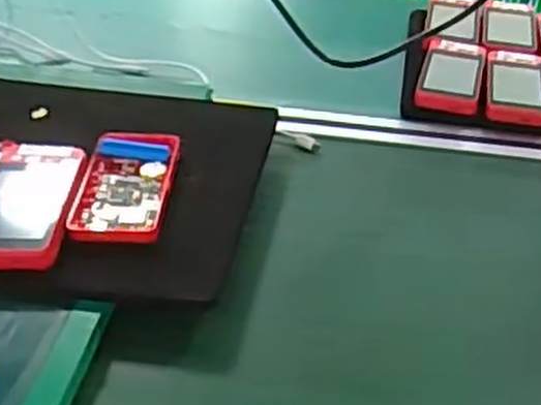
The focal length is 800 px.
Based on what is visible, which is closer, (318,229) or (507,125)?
(318,229)

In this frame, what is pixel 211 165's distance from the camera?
0.69m

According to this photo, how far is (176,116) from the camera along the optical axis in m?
0.75

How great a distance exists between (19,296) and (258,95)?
403mm

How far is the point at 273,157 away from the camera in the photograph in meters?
0.74

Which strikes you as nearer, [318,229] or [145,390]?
[145,390]

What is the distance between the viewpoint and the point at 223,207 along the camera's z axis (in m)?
0.65

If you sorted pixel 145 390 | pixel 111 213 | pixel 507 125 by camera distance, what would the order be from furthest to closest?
1. pixel 507 125
2. pixel 111 213
3. pixel 145 390

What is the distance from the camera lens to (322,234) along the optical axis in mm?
670

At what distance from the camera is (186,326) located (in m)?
0.58

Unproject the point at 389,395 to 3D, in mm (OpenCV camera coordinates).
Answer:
(86, 139, 563)

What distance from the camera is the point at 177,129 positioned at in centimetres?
74.0

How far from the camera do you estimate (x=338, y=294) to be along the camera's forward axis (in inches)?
24.57

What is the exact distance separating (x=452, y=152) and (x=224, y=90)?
0.883 ft

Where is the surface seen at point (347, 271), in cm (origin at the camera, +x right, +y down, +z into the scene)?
(6.3, 5.6, 64.5)

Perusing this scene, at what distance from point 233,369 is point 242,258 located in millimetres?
102

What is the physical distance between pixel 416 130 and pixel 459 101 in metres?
0.05

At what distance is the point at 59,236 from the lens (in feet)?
1.99

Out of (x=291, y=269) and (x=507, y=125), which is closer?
(x=291, y=269)

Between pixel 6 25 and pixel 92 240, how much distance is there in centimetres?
39.1

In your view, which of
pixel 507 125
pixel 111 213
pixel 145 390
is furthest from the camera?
pixel 507 125

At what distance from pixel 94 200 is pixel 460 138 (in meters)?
0.37

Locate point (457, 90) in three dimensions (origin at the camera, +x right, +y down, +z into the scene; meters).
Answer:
(0.194, -0.116, 0.809)
